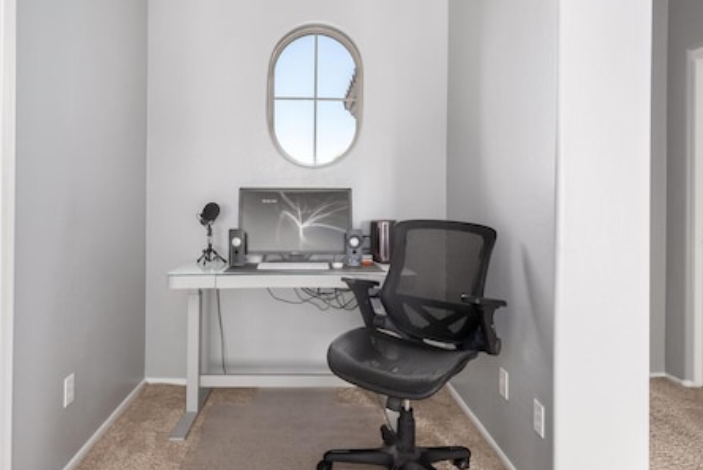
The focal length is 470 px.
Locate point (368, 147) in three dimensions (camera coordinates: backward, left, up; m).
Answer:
(-2.91, -0.10, 0.54)

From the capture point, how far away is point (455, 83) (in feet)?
9.07

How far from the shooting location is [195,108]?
2.79m

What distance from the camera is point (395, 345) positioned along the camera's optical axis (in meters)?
1.99

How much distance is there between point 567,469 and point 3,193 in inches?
82.7

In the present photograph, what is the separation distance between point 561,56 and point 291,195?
1559 millimetres

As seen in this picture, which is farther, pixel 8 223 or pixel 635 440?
pixel 635 440

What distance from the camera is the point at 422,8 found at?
9.38ft

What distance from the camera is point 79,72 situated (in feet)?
6.26

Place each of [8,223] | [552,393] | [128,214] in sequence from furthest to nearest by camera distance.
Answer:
[128,214], [552,393], [8,223]

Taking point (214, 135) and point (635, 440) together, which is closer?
point (635, 440)

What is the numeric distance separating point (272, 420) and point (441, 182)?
1.66m

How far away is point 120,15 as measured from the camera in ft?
7.53

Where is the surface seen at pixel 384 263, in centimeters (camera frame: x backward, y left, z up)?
(-275, -18, -15)

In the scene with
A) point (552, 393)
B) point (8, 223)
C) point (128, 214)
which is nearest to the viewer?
point (8, 223)

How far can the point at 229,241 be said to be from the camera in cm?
258

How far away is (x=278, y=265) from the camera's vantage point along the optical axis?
2.58 metres

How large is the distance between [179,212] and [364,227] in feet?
3.72

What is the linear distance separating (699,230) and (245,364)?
2.85 meters

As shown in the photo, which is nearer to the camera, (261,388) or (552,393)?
(552,393)

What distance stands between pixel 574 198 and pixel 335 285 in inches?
45.5

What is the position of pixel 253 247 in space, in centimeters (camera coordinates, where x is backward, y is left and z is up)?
(-271, 57, -7)

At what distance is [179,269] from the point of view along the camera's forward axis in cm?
241
